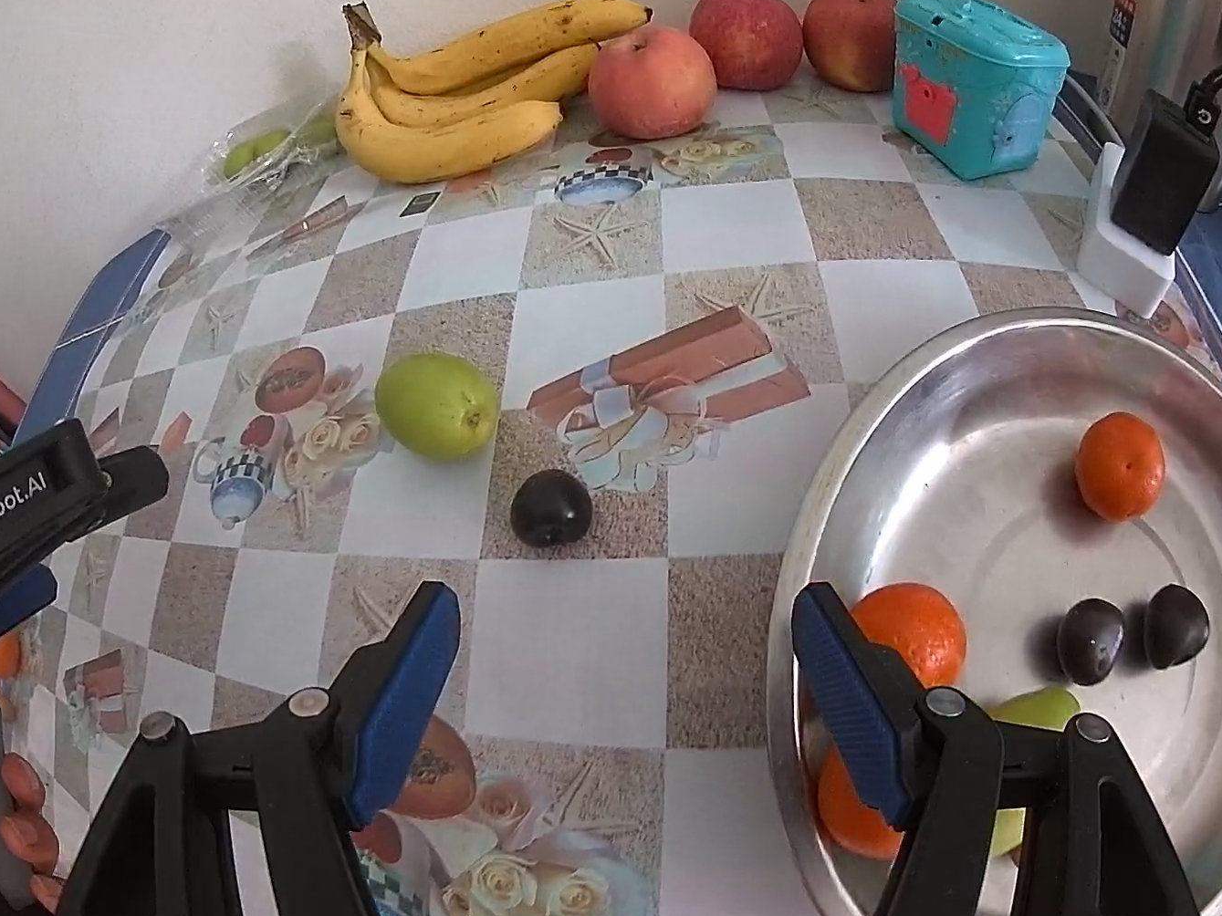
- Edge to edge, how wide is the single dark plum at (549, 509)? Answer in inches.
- 1.1 inches wide.
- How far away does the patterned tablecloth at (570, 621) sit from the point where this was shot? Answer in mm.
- It's 173 millimetres away.
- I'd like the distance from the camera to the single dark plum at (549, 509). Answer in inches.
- Its depth is about 6.8 inches.
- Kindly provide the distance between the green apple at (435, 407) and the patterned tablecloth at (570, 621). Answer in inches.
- Around 3.4 inches.
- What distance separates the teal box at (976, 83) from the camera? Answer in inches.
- I'd say 7.1 inches.
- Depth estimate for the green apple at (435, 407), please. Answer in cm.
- Depth: 18.5 centimetres.
